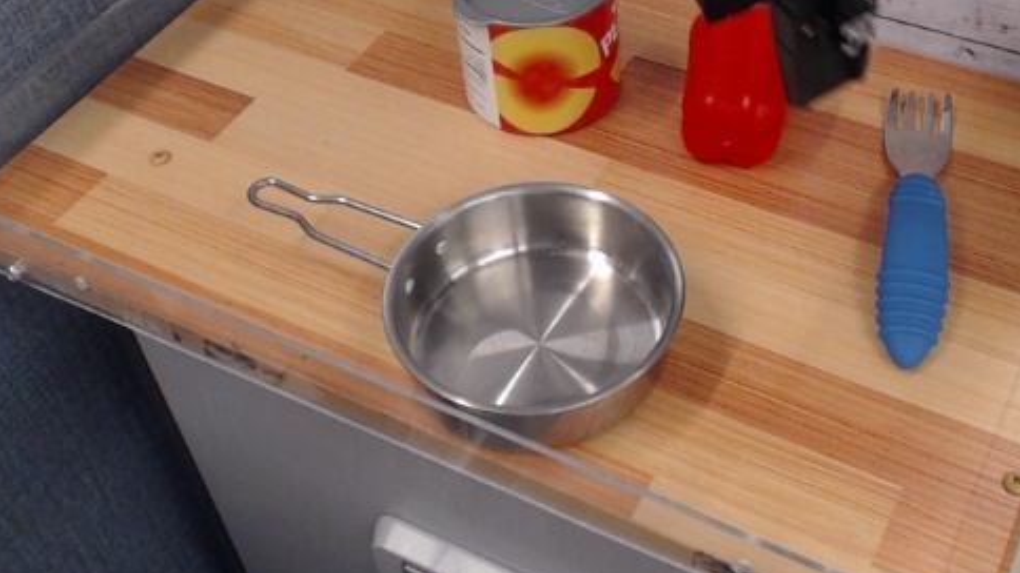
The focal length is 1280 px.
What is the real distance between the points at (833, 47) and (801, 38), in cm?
2.6
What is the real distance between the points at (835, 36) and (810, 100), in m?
0.032
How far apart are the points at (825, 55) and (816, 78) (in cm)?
0.9
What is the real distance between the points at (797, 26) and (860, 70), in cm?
4.4
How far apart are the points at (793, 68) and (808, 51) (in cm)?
1.2
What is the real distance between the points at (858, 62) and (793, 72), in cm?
2.5
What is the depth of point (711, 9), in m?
0.434
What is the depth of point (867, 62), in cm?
39.3
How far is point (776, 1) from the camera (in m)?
0.367
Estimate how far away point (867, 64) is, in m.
0.394
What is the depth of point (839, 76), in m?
0.400
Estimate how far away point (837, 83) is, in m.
0.402
